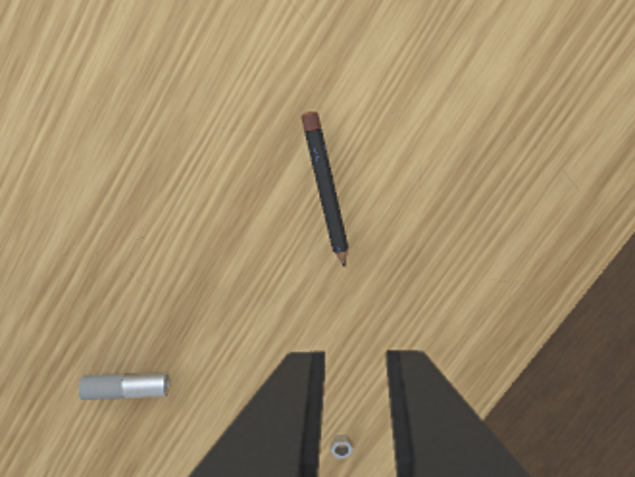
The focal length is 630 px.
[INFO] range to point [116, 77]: 12.8 inches
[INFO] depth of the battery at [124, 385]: 15.1 inches
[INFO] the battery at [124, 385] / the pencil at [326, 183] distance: 6.8 inches
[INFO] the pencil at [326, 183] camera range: 13.3 inches
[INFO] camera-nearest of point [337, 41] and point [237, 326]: Point [337, 41]
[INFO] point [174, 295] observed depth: 14.8 inches
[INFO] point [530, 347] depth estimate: 15.2 inches
